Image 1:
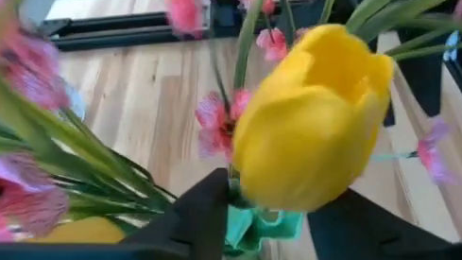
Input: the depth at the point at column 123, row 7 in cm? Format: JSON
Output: {"estimate_cm": 65.2}
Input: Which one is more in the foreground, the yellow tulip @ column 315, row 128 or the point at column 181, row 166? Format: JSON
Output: {"estimate": "yellow tulip @ column 315, row 128"}
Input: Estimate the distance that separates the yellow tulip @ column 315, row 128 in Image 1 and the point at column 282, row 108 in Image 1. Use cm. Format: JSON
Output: {"estimate_cm": 0.9}
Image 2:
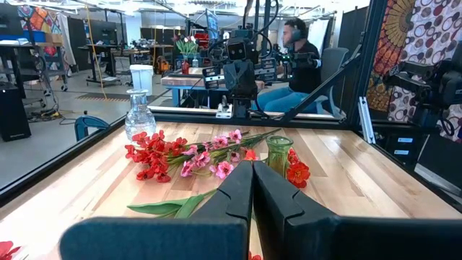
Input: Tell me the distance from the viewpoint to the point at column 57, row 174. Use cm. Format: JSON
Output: {"estimate_cm": 44.2}
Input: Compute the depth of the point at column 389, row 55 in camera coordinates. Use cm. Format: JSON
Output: {"estimate_cm": 328.6}
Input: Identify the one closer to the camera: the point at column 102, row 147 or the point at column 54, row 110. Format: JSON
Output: {"estimate": "point at column 102, row 147"}
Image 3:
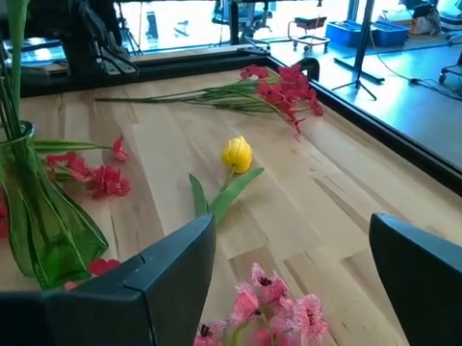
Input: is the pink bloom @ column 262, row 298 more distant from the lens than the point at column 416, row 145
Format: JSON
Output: {"estimate": false}
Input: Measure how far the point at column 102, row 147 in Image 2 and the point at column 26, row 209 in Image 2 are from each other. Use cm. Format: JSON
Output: {"estimate_cm": 22.8}
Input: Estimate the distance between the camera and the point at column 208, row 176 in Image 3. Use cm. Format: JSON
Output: {"estimate_cm": 38.5}
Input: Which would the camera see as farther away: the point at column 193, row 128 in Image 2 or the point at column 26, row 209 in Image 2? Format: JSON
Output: {"estimate": "point at column 193, row 128 in Image 2"}
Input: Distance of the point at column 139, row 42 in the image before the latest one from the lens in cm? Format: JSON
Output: {"estimate_cm": 472.5}
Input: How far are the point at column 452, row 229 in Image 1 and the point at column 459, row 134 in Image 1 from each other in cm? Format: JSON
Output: {"estimate_cm": 14.3}
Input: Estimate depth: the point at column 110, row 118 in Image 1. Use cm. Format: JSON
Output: {"estimate_cm": 49.8}
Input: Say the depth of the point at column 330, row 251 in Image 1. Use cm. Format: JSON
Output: {"estimate_cm": 8.1}
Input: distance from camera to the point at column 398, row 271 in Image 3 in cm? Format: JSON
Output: {"estimate_cm": 8.3}
